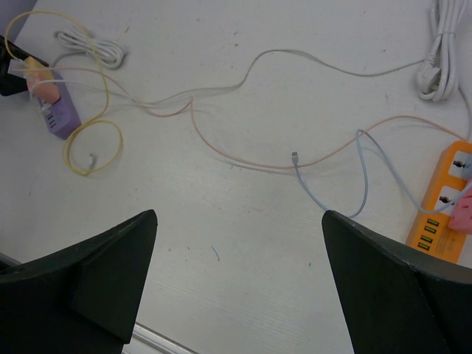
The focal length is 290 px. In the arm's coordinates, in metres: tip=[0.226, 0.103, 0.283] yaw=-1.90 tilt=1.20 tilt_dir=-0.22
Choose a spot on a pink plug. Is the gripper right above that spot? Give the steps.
Pink plug: pixel (461, 219)
Going straight down, the gripper lands at: (292, 253)
Offset right in the picture ≈ 0.189 m
Offset up in the picture ≈ 0.029 m
Picture right, in the arm's axes = (cos(yaw), sin(yaw)) = (cos(-1.90), sin(-1.90)) = (-0.323, -0.946)
Picture up, in the arm's axes = (-sin(yaw), cos(yaw)) = (0.946, -0.323)
Move = offset right × picture right + offset up × picture up = 0.189 × (-0.323, -0.946) + 0.029 × (0.946, -0.323) = (-0.034, -0.188) m
Goal = tip + move = (0.226, 0.103) + (-0.034, -0.188) = (0.192, -0.085) m
Distance to move = √((-0.034)² + (-0.188)²) = 0.191 m
Lined up (within 0.02 m)? 0.191 ≥ 0.02, so no
